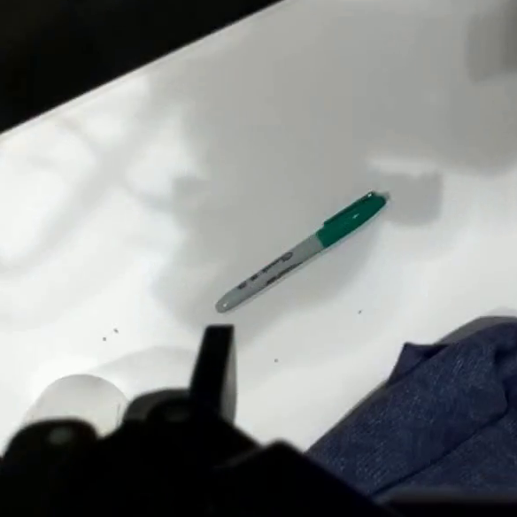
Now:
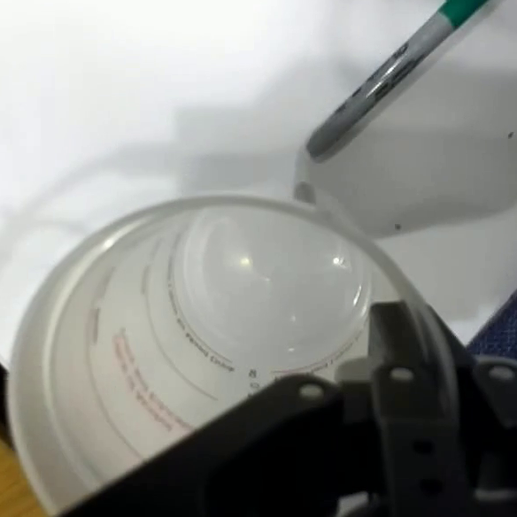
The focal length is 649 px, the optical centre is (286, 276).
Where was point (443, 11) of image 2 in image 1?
[317, 235]
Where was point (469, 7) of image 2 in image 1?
[336, 236]
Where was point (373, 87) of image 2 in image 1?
[265, 277]
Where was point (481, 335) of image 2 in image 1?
[325, 438]
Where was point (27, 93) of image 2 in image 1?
[18, 246]
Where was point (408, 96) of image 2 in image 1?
[293, 279]
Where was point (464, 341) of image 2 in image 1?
[315, 437]
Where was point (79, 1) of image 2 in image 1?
[65, 193]
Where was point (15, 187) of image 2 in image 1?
[0, 305]
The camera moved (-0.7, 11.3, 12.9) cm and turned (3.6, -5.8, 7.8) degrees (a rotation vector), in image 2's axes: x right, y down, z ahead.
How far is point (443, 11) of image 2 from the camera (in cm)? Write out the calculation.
Match in image 1: (317, 235)
Lens distortion: small
Corrected for the turn = (317, 235) rotated by (-3.6, 5.8, -7.8) degrees = (380, 267)
Shift in y = 267 - 11 = 256 px
Pixels from centre = 267 - 276 = -9 px
Depth = (focal length * move down - pixels from centre * move ahead) / shift = (649 * 11.3 - (-9) * 12.9) / 256 = (7333.7 - (-116.1)) / 256 = 7449.8 / 256 = 29.1 cm
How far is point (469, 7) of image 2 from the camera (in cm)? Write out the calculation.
Match in image 1: (336, 236)
Lens distortion: small
Corrected for the turn = (336, 236) rotated by (-3.6, 5.8, -7.8) degrees = (399, 266)
Shift in y = 266 - 7 = 259 px
Pixels from centre = 266 - 276 = -10 px
Depth = (focal length * move down - pixels from centre * move ahead) / shift = (649 * 11.3 - (-10) * 12.9) / 259 = (7333.7 - (-129)) / 259 = 7462.7 / 259 = 28.8 cm
